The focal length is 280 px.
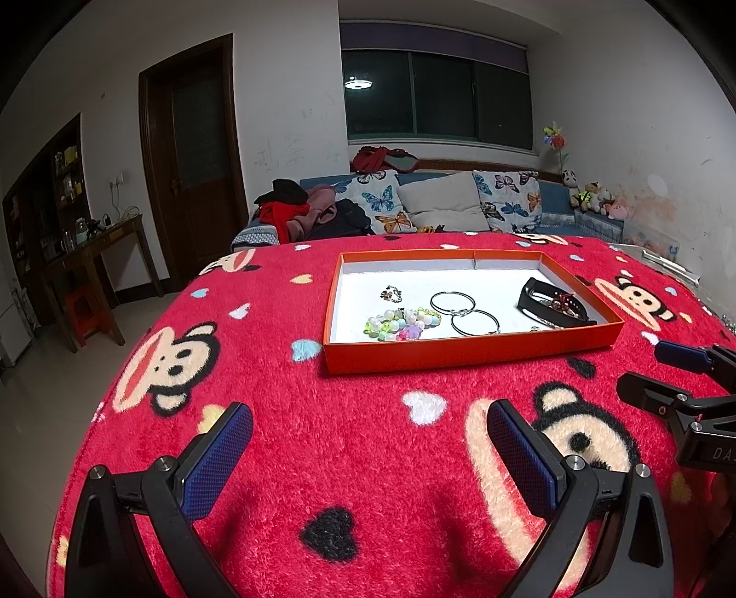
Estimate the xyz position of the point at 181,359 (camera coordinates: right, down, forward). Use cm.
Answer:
(-19.8, 4.1, 25.0)

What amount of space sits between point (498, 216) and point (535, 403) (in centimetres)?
190.0

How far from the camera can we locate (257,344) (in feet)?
0.869

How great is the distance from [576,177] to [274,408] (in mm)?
2921

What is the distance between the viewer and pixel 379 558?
0.105m

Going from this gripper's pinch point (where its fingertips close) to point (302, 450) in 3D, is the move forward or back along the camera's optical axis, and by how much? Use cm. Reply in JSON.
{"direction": "forward", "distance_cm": 3.6}

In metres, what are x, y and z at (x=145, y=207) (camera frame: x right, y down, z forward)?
(-1.843, -0.930, 1.653)

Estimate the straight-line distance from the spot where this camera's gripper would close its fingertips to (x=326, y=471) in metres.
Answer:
0.066

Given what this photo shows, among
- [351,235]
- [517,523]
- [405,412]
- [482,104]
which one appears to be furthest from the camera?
[482,104]

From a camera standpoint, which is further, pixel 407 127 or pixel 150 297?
pixel 407 127

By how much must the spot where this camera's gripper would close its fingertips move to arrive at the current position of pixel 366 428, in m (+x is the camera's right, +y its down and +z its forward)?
(-0.001, 0.037, 0.049)

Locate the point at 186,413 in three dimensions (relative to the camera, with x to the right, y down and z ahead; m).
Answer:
(-0.150, 0.076, 0.189)

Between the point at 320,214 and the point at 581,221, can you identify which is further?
the point at 581,221

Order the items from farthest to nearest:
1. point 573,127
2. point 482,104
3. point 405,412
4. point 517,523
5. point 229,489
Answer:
point 482,104 → point 573,127 → point 405,412 → point 229,489 → point 517,523

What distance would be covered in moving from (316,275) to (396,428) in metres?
0.275

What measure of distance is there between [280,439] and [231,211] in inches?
90.47

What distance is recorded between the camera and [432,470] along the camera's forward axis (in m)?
0.149

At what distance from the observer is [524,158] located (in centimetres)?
228.5

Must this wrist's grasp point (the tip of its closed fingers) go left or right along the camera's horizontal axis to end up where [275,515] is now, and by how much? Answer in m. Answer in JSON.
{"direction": "left", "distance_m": 0.053}

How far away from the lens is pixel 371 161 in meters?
1.766

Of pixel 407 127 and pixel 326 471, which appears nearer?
pixel 326 471

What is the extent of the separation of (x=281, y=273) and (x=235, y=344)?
17.4 centimetres

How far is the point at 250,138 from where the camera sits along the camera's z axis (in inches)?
62.65

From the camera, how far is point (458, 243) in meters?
0.480

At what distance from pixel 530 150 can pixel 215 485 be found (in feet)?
11.599

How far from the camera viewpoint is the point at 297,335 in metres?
0.275

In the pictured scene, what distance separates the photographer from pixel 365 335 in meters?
0.264
